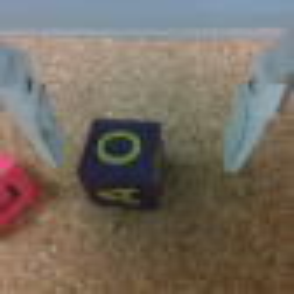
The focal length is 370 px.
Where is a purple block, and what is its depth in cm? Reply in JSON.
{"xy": [120, 166], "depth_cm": 17.1}
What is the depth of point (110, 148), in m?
0.176
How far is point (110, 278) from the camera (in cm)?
17.5
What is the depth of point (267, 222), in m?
0.182
